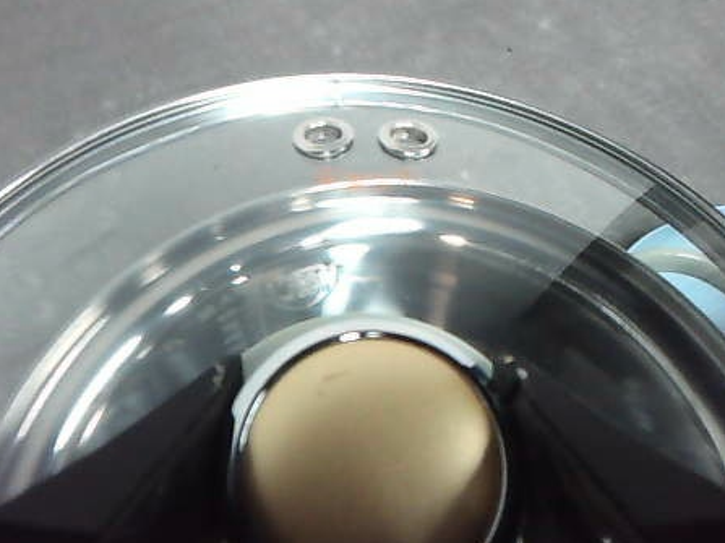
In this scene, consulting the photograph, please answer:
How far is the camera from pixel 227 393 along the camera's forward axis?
0.379ft

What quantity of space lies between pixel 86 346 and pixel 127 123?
2.25 inches

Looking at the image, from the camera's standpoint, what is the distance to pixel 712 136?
476mm

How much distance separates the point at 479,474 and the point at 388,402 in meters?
0.016

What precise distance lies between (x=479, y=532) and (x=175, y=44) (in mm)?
481

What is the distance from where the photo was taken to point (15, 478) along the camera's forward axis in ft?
0.473

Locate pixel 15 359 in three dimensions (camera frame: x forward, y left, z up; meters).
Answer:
(0.155, 0.072, -0.018)

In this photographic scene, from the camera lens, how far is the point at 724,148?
471 millimetres

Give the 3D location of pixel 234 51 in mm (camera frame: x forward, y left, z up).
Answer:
(512, 90, 156)

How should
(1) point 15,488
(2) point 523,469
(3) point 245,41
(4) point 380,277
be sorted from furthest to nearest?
(3) point 245,41
(4) point 380,277
(1) point 15,488
(2) point 523,469

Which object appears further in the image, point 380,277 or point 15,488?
point 380,277

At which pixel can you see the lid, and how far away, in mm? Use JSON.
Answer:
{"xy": [164, 245], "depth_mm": 165}

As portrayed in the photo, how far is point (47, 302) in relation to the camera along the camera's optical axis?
160mm

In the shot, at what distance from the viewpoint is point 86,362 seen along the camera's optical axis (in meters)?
0.155

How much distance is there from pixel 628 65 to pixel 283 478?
1.594 feet

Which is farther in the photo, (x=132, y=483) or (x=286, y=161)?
(x=286, y=161)

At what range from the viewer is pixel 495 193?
17.1 centimetres

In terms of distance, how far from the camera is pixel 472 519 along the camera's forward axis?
0.102 m
